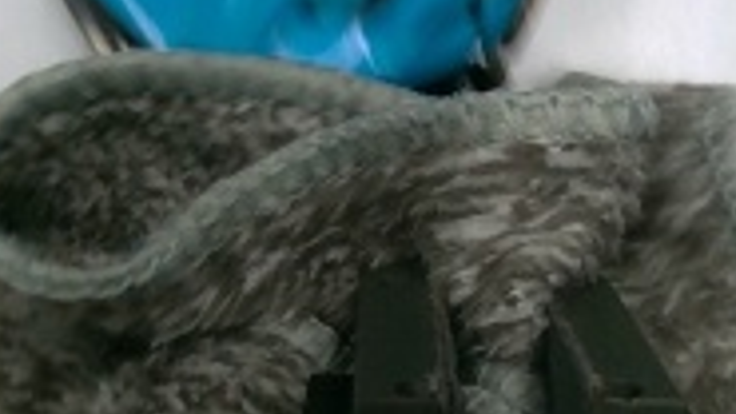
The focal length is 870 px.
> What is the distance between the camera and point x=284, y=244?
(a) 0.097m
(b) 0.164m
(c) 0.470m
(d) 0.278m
a
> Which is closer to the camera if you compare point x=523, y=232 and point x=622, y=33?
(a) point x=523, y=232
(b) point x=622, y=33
a
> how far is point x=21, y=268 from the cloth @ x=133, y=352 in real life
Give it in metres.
0.015m
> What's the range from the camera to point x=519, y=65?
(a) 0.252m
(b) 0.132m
b
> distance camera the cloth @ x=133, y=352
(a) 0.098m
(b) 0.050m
a
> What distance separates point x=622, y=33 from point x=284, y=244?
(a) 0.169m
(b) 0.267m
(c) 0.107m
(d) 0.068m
d
